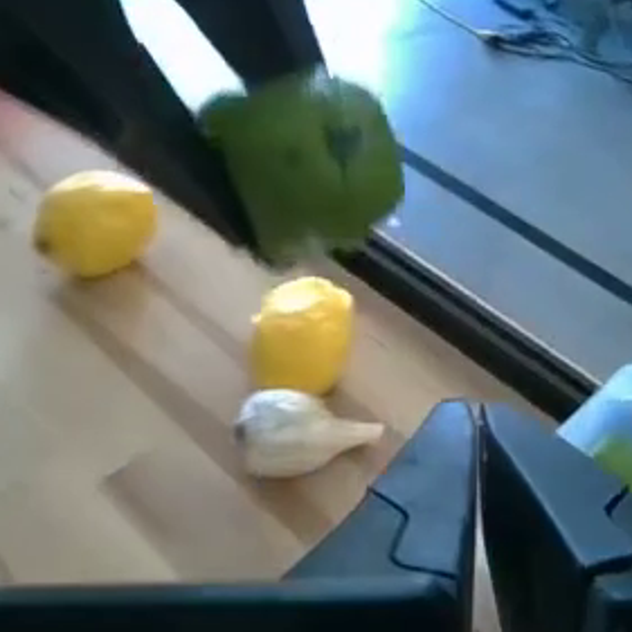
Moving a pointer rightward across the image, is the lemon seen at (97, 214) reached after the garlic bulb?
a. yes
b. no
Answer: b
In a horizontally flipped, selfie-style version of this photo, is the lemon on the left or right?
a. left
b. right
Answer: b
